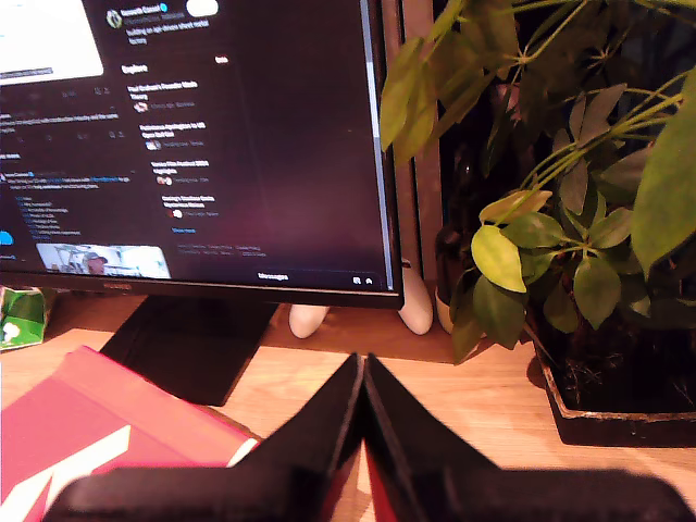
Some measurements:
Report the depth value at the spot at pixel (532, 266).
About 0.335 m.
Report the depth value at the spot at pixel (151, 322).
About 0.611 m.
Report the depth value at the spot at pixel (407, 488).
About 0.074 m.
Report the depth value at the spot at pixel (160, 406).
About 0.345 m.
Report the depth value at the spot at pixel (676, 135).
About 0.136 m.
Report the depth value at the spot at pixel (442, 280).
About 0.505 m.
